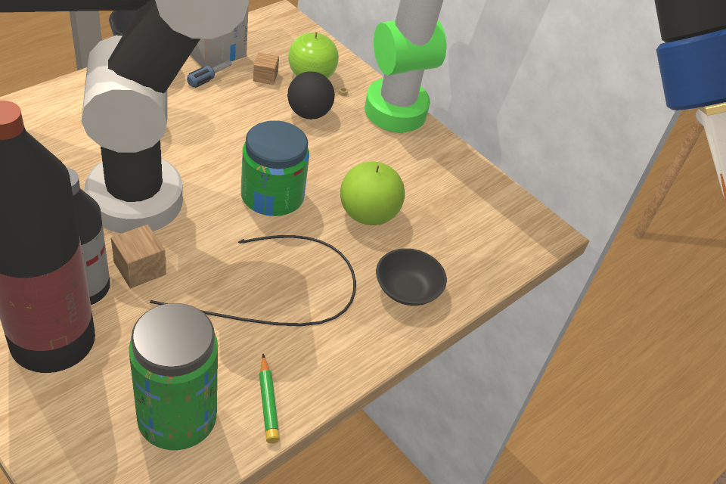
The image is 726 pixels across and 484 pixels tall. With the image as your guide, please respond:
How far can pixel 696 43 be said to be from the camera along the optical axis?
64.2 cm

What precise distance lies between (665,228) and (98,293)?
1.949m

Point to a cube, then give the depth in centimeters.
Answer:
(138, 255), 94.4 centimeters

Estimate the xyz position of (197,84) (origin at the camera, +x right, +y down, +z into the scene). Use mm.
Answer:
(-237, -226, 1214)

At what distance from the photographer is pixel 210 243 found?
1.030 m

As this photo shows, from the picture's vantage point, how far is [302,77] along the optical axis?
1.171 meters

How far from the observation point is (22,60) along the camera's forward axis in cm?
260.1

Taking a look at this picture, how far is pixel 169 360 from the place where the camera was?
740mm

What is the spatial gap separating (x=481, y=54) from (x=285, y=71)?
0.981 ft

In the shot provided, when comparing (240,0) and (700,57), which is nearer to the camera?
(700,57)

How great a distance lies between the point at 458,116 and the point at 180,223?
1.517 ft

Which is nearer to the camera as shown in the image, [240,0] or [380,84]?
[240,0]

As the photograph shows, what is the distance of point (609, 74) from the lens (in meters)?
1.032

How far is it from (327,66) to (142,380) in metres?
0.624

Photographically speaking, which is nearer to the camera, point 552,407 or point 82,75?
point 82,75

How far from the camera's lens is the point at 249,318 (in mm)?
958

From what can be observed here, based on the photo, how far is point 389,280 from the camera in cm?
102.2

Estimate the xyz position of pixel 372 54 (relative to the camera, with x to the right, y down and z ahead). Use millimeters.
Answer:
(15, -301, 1361)
